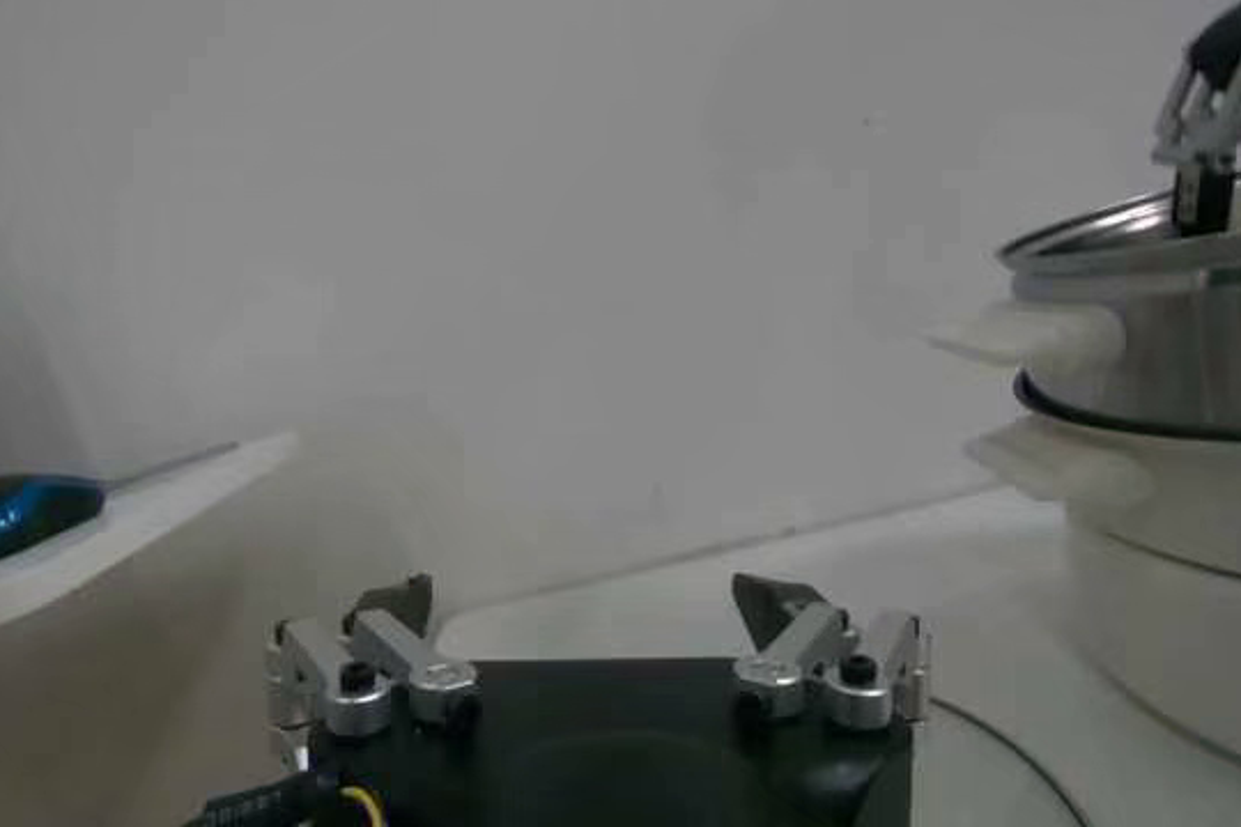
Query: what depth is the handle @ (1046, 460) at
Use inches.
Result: 13.0
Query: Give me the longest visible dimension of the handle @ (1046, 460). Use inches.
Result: 3.0
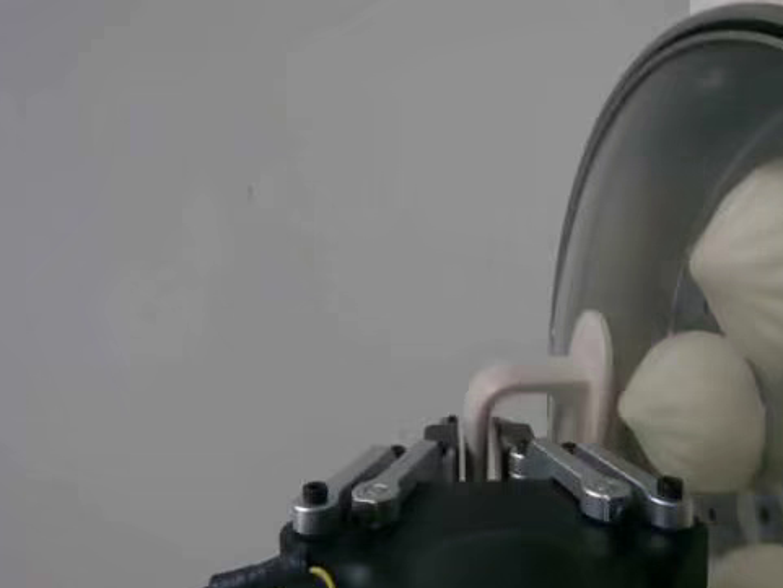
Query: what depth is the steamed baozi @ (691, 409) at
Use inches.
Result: 9.2
